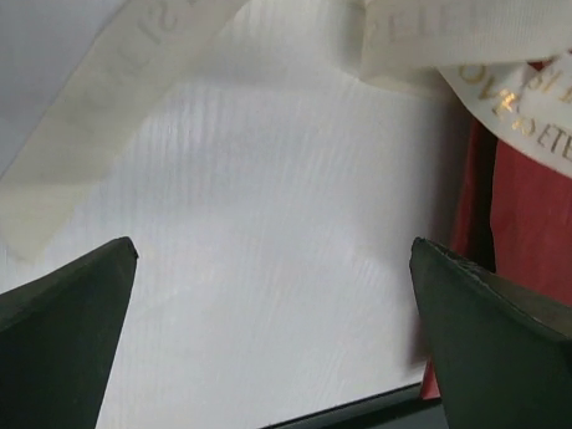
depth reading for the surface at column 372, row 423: 377 millimetres
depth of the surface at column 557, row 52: 153 millimetres
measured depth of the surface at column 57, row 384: 98 millimetres
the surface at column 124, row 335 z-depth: 216 millimetres
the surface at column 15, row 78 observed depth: 138 millimetres
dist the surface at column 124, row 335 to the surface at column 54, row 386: 124 millimetres
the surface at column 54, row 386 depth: 96 millimetres
